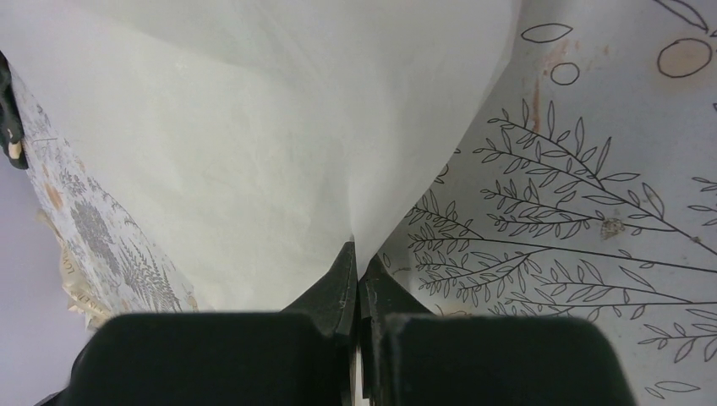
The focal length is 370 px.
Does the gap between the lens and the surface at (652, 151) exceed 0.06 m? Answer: yes
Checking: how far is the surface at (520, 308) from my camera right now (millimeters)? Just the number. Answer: 121
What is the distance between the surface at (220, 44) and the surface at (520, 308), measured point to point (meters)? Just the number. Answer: 0.169
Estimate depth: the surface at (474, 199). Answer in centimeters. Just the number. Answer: 11.8
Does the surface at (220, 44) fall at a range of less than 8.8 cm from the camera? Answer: no
